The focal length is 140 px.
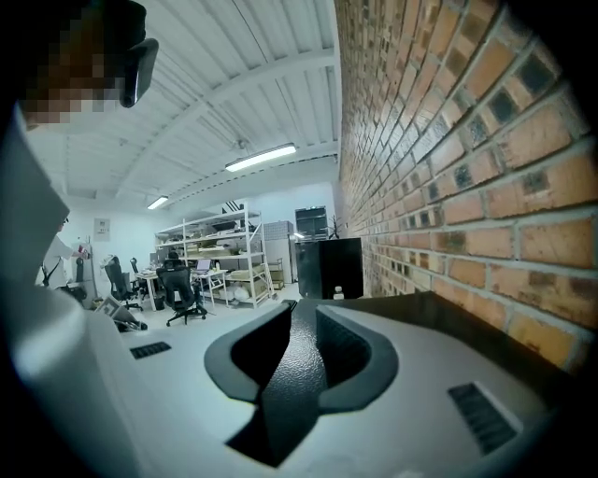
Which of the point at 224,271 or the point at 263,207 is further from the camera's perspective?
the point at 263,207

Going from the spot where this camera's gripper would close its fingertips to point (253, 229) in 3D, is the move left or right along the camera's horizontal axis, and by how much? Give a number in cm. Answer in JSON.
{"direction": "left", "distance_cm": 98.7}

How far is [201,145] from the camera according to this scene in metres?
1.860

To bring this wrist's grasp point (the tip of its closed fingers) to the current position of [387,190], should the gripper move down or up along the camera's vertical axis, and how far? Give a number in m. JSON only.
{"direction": "up", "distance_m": 0.258}

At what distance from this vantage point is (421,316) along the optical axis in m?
0.195

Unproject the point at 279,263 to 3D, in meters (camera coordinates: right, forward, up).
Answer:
(-0.555, 3.781, -0.787)

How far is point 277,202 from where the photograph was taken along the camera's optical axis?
14.165ft

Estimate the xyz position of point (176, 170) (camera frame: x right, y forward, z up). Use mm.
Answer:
(-2702, 2312, 1413)

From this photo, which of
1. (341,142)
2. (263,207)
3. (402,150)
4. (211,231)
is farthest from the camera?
(263,207)

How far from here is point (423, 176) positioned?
0.297m

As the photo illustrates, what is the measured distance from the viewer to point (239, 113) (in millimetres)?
1436

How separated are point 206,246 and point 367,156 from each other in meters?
3.422

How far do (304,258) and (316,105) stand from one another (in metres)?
1.933

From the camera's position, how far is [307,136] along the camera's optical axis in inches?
83.43

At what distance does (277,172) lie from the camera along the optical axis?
9.811 feet

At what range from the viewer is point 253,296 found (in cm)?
245.4

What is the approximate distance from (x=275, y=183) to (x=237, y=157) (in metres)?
0.966

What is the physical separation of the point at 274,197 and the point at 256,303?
312.6 cm

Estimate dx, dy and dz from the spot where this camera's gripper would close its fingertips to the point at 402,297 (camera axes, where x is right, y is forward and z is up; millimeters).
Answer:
(261, 181, -102)

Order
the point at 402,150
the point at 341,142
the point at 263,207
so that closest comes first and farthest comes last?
the point at 402,150 < the point at 341,142 < the point at 263,207

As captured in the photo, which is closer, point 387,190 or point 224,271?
point 387,190

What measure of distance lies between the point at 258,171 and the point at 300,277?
9.031 feet

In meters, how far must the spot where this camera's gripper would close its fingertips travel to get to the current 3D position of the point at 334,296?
0.869

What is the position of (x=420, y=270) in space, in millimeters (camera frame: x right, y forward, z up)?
(382, 358, -112)

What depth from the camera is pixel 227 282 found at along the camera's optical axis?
2795 mm

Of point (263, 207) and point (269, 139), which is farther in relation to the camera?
point (263, 207)

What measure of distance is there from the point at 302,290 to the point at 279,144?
2.410m
